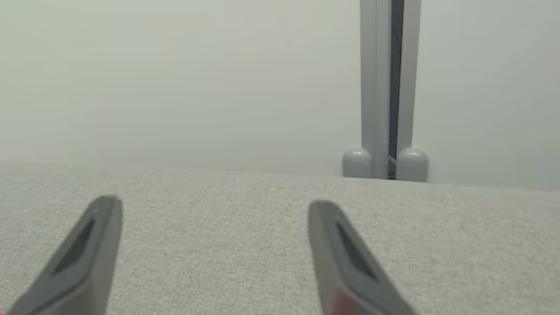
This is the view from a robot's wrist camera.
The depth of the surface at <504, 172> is 64.7 centimetres.
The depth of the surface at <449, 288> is 25.8 centimetres.
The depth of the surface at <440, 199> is 35.3 centimetres.
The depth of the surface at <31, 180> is 43.0 centimetres.
